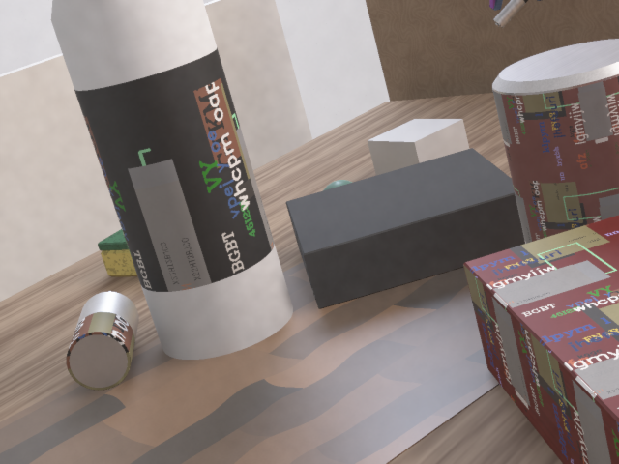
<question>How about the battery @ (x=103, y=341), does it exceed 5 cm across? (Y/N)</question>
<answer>N</answer>
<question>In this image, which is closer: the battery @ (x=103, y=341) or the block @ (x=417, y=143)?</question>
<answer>battery</answer>
